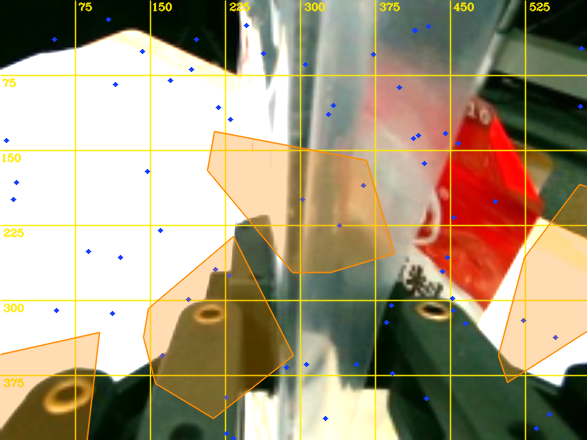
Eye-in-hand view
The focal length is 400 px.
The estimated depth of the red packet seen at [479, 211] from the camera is 17.8 cm.
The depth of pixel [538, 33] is 151.6 cm.
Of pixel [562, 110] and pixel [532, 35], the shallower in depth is pixel [532, 35].
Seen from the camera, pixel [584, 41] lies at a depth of 150.3 cm.
